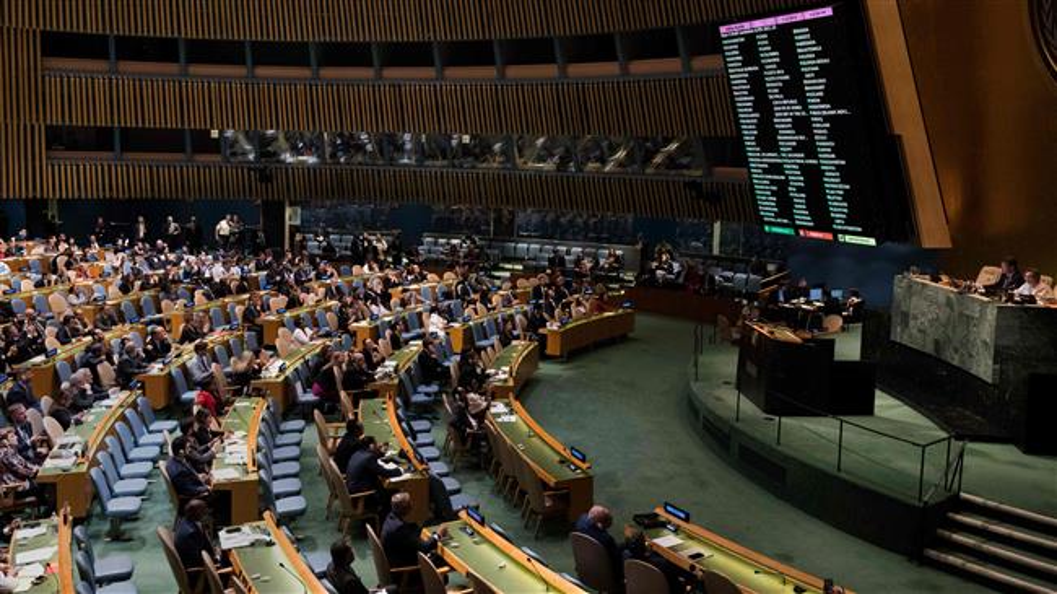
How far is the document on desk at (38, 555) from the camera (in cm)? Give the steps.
Edge pixels: (14, 558), (56, 553)
True size ≈ 29.5 cm
Apparent size = √((56 - 14)² + (558 - 553)²) = 42 px
Focal length ≈ 990 px
Depth = focal length · true size / apparent size = 990 · 29.5 / 42 = 695.4 cm
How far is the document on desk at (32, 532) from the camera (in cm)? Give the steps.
Edge pixels: (13, 535), (47, 530)
True size ≈ 25.3 cm
Apparent size = √((47 - 13)² + (535 - 530)²) = 34 px
Depth = focal length · true size / apparent size = 990 · 25.3 / 34 = 736.7 cm
